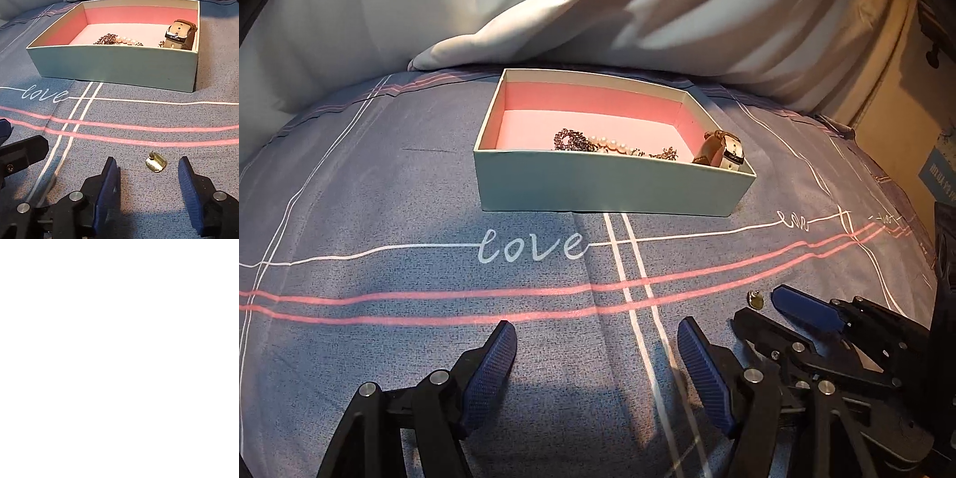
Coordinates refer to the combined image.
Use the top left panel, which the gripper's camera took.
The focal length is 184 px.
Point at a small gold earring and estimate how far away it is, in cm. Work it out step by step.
Position in the image: (156, 163)
Edges: (147, 156), (164, 168)
Span in pixels = √((164 − 147)² + (168 − 156)²) = 21 px
Real span ≈ 1.5 cm
Depth = focal length × real span / span in pixels = 184 × 1.5 / 21 = 13.1 cm
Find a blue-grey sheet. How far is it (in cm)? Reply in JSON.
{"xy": [236, 130], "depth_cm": 13.4}
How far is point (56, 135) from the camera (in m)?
0.155
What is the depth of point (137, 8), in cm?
25.5
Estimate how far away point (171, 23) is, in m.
0.263
